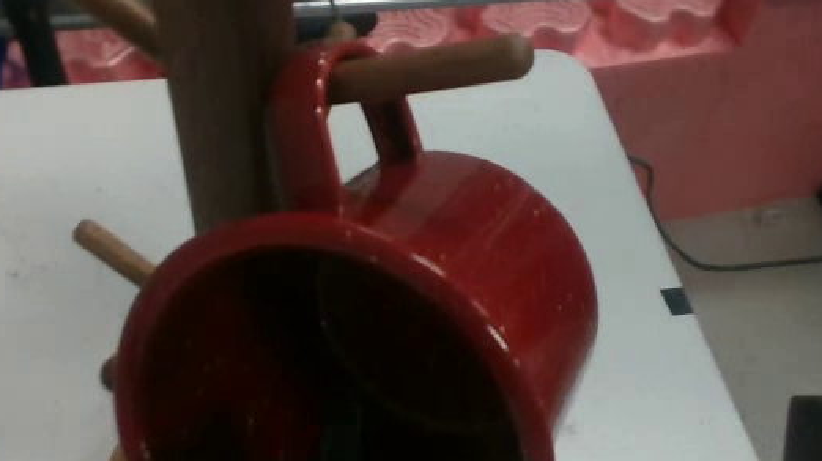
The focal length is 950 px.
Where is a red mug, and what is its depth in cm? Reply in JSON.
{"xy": [262, 342], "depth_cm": 25.5}
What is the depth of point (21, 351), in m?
0.494
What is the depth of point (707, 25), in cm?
107.1
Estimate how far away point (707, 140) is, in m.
1.212
